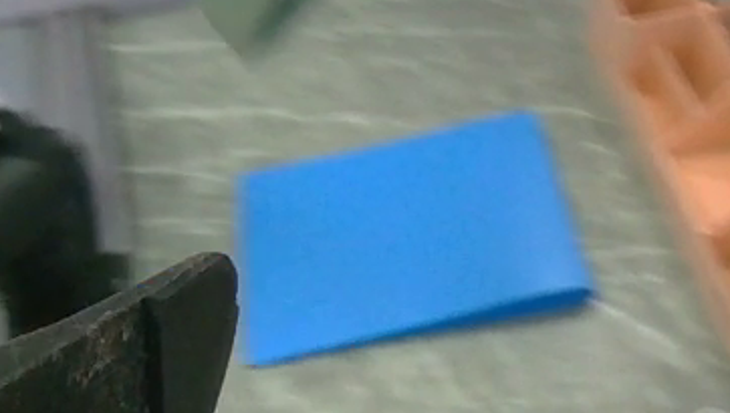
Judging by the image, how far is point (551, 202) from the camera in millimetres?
595

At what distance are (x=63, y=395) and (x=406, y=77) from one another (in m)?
0.631

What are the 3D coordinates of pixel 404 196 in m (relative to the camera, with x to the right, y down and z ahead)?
(0.030, -0.007, 0.624)

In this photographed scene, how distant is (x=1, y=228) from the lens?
502 millimetres

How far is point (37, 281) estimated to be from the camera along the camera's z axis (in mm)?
557

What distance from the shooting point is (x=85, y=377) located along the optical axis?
10.6 centimetres

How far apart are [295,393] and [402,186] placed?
0.534 ft

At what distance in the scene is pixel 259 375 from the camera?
0.568 m

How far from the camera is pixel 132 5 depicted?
2.652 ft

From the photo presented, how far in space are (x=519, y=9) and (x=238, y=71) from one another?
245 mm

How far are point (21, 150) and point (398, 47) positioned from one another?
33.0cm

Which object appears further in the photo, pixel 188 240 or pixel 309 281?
pixel 188 240

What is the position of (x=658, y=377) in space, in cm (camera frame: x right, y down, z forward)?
(18.3, 10.8, 52.9)

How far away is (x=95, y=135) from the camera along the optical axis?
0.704 meters

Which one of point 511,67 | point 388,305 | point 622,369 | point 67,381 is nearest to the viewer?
point 67,381

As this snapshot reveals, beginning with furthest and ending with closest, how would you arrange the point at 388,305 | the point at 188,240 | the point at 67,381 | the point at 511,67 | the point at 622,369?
the point at 511,67, the point at 188,240, the point at 388,305, the point at 622,369, the point at 67,381

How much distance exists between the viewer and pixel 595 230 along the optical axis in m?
0.602

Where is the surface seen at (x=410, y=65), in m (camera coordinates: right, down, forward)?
(0.039, -0.117, 0.726)

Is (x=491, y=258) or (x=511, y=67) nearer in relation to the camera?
(x=491, y=258)

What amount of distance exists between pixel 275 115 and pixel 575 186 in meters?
0.242

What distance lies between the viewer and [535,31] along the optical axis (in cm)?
73.7

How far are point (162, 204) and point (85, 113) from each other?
11.5cm
